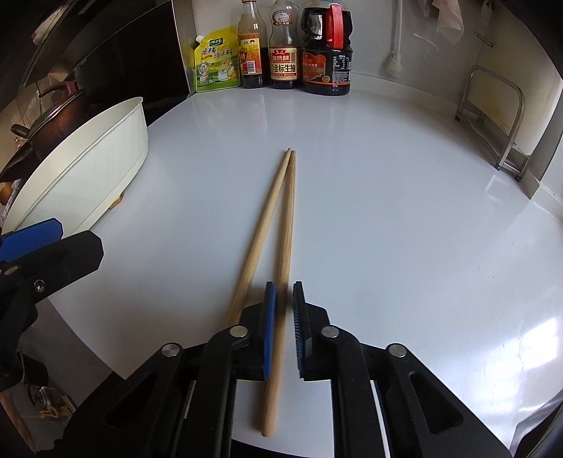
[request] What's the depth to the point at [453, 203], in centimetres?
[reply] 17.1 centimeters
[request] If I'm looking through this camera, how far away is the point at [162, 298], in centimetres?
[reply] 13.0 centimeters
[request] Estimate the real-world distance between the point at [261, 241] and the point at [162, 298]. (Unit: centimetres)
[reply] 8.2 centimeters
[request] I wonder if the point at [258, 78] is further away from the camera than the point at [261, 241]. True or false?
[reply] True
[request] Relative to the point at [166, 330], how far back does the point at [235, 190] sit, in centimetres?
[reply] 7.1 centimeters
